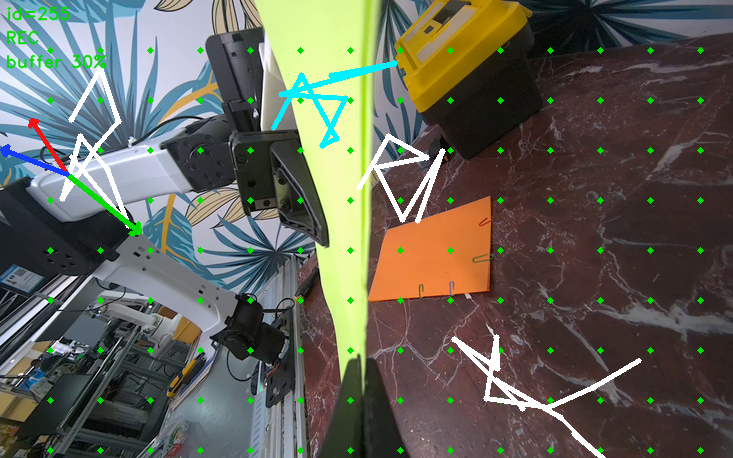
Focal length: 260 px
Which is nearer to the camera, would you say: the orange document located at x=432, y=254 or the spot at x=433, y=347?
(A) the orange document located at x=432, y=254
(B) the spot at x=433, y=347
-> B
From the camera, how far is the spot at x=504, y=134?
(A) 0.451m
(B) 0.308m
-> A
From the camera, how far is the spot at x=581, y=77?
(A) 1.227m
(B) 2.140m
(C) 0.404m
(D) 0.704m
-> C
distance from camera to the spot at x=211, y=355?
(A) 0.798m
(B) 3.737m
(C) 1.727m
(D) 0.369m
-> A
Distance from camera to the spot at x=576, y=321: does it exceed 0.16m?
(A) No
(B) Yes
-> B
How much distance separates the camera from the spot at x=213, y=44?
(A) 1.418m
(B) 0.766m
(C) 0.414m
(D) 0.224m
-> D
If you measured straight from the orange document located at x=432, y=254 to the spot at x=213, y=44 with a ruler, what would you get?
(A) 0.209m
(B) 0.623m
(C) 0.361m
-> C
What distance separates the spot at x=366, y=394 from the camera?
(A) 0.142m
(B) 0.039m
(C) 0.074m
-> C
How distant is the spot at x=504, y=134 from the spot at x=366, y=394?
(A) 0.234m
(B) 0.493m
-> B
